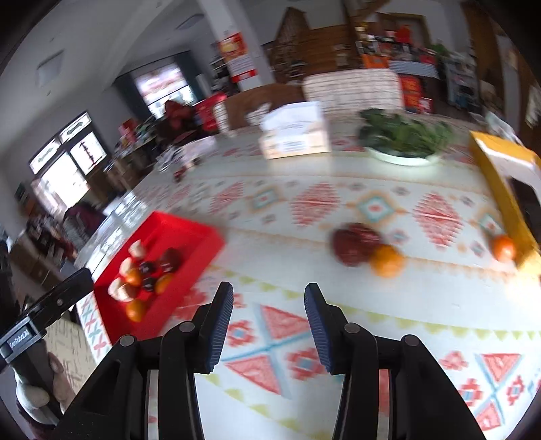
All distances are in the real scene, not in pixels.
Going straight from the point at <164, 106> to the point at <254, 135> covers 348.9 centimetres.
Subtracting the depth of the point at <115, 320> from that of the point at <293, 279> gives -4.3 centimetres.
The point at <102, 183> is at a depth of 366.6 centimetres.
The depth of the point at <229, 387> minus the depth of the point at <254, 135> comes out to -47.0 centimetres.
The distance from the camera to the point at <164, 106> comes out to 288.0 centimetres.
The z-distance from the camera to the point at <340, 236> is 21.5 centimetres.
